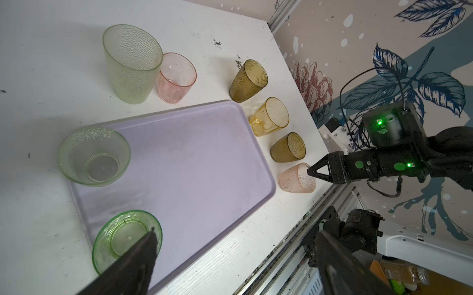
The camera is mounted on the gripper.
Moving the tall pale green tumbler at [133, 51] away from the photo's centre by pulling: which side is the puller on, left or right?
left

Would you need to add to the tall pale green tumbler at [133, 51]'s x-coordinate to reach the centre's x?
yes

